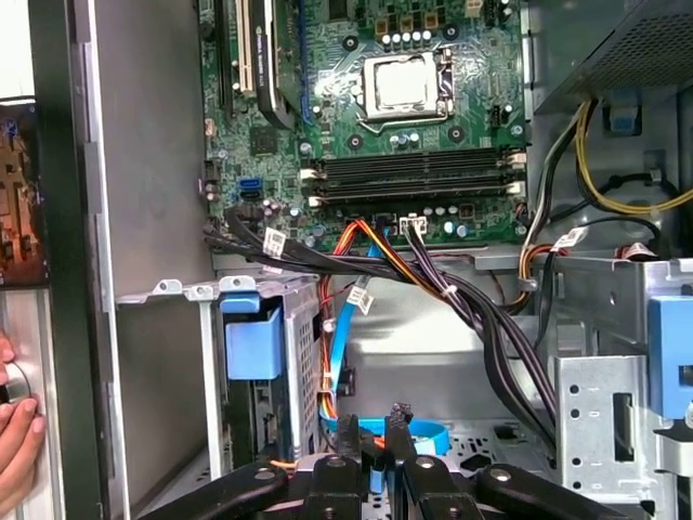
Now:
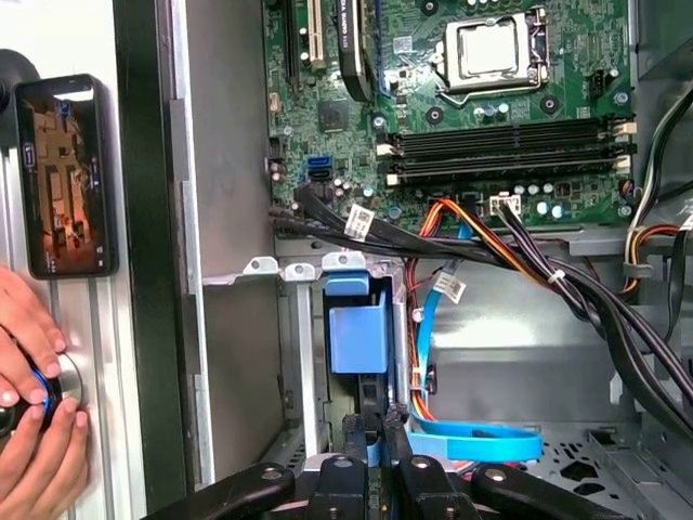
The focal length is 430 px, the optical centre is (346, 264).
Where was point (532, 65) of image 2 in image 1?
[440, 99]
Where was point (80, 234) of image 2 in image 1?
[27, 248]
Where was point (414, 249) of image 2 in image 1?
[324, 267]
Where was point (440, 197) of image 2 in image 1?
[355, 218]
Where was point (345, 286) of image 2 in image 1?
[237, 305]
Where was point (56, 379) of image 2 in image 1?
[4, 387]
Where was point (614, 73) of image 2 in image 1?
[508, 108]
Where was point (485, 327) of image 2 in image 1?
[404, 334]
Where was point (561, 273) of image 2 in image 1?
[453, 288]
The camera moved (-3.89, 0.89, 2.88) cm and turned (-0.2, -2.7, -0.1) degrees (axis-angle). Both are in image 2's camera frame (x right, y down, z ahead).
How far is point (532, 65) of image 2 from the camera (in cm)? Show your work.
Same point in image 1: (440, 99)
Lens distortion: small
Corrected for the turn = (440, 99) rotated by (0.2, 2.7, 0.1) degrees = (462, 96)
Disparity in x = 462 - 532 = -70 px
Pixels from centre = 462 - 346 = 116 px
Depth = (focal length * move right - pixels from centre * move ahead) / disparity = (430 * (-3.89) - 116 * 2.88) / (-70) = (-1672.7 - 334.08) / (-70) = -2006.78 / (-70) = 28.7 cm
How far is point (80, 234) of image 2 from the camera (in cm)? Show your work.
Same point in image 1: (27, 248)
Lens distortion: small
Corrected for the turn = (27, 248) rotated by (0.2, 2.7, 0.1) degrees = (57, 247)
Disparity in x = 57 - 80 = -23 px
Pixels from centre = 57 - 346 = -289 px
Depth = (focal length * move right - pixels from centre * move ahead) / disparity = (430 * (-3.89) - (-289) * 2.88) / (-23) = (-1672.7 - (-832.32)) / (-23) = -840.38 / (-23) = 36.5 cm
